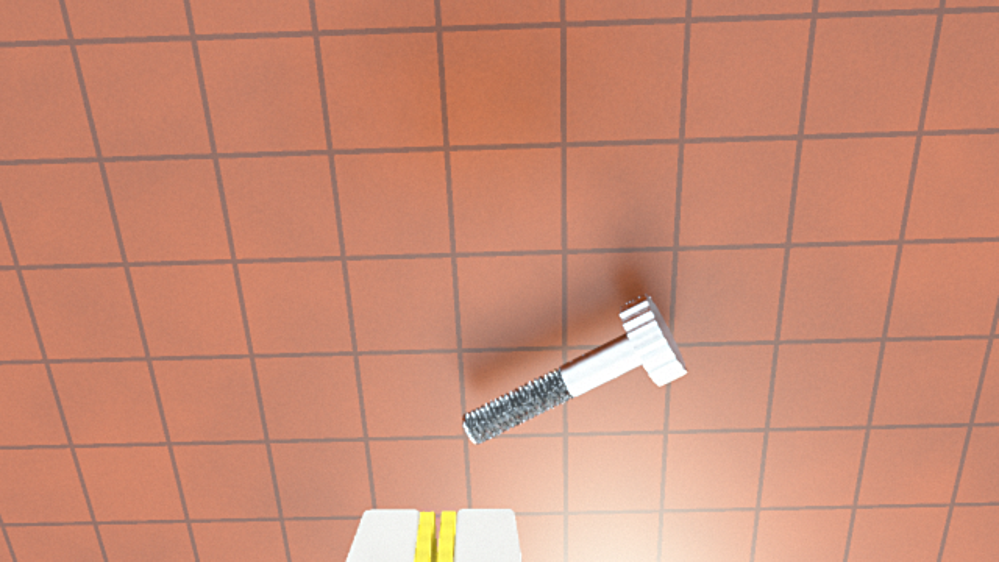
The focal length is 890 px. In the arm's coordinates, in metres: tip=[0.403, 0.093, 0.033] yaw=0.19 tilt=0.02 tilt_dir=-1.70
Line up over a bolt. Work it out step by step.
Bolt: pixel (586, 372)
Where the gripper would land: (467, 278)
Gap right in the image ≈ 0.026 m
Gap up in the image ≈ -0.017 m
Image right, in the arm's axes = (cos(yaw), sin(yaw)) = (cos(0.19), sin(0.19)) = (0.982, 0.189)
Image up, in the arm's axes = (-sin(yaw), cos(yaw)) = (-0.189, 0.982)
Move = gap right × image right + gap up × image up = 0.026 × (0.982, 0.189) + (-0.017) × (-0.189, 0.982) = (0.029, -0.012) m
New position = tip + move = (0.403, 0.093) + (0.029, -0.012) = (0.432, 0.081) m
Length of the move = √(0.029² + (-0.012)²) = 0.031 m
Lined up before the move (within 0.02 m)? 0.031 ≥ 0.02, so no
